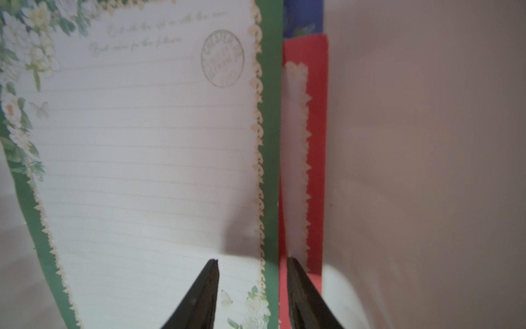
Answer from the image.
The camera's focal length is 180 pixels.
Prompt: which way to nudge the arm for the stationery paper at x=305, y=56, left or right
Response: Right.

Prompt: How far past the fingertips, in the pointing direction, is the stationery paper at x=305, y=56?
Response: 22 millimeters.

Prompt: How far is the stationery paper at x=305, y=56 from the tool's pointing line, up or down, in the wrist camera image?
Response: Up by 91 millimeters.

